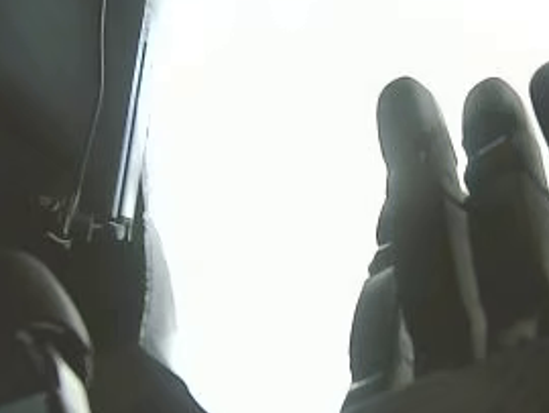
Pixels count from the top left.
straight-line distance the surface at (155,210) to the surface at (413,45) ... 366 millimetres
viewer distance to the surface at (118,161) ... 574 millimetres
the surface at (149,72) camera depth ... 558 millimetres
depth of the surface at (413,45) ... 340 millimetres
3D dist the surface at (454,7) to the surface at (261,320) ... 343 millimetres
